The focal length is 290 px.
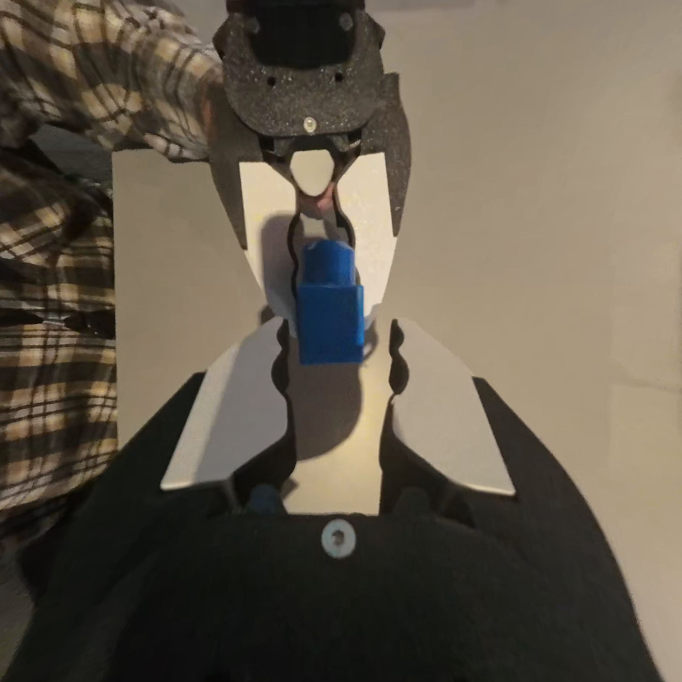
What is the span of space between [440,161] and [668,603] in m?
0.495

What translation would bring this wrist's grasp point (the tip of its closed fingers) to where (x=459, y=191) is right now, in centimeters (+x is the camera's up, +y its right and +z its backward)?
(13.9, 11.7, -13.9)

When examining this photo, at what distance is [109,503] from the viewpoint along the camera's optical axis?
5.7 cm

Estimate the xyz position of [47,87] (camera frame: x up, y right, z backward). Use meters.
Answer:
(0.207, -0.239, -0.234)

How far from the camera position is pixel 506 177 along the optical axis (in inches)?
11.15

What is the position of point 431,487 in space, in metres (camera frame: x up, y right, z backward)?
(-0.033, 0.020, -0.064)

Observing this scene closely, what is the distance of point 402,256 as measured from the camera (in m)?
0.282

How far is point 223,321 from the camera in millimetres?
278

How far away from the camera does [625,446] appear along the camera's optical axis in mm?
285

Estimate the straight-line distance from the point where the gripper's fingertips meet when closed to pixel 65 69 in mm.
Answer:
298

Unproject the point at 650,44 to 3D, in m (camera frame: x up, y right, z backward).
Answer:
(0.296, 0.309, -0.286)

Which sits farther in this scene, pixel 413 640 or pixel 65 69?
pixel 65 69

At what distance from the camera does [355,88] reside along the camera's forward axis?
131mm

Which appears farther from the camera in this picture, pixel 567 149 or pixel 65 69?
pixel 567 149

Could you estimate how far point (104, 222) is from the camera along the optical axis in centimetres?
35.0

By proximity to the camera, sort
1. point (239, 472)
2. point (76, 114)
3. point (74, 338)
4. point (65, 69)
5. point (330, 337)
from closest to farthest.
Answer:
point (239, 472)
point (330, 337)
point (65, 69)
point (76, 114)
point (74, 338)

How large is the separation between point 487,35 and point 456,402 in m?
0.393

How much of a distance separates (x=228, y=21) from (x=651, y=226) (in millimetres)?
395

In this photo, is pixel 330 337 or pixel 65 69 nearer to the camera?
pixel 330 337

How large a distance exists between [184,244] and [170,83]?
120 millimetres

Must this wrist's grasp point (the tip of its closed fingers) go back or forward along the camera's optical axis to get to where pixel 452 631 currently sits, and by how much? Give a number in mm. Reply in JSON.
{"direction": "back", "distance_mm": 104}

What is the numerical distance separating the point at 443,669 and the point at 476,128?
37.2cm

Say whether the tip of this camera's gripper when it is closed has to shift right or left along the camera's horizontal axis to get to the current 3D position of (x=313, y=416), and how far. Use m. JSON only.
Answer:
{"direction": "left", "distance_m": 0.027}

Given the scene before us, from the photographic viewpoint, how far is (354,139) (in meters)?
0.147

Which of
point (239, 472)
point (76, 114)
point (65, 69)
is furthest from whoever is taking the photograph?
point (76, 114)

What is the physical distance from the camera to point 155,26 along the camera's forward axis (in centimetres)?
19.6

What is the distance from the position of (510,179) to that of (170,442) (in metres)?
0.352
